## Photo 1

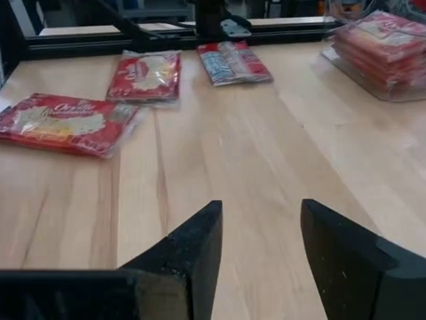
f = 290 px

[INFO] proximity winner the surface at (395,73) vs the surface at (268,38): surface at (395,73)
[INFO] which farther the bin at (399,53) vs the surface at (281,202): bin at (399,53)
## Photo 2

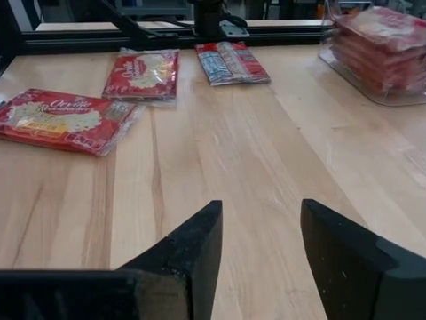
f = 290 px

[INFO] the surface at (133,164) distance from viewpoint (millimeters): 325
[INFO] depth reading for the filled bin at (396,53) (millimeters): 396
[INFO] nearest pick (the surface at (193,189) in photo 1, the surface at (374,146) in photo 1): surface at (193,189) in photo 1
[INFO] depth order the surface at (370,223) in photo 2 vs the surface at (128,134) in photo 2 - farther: surface at (128,134) in photo 2
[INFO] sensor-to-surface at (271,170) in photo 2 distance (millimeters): 319
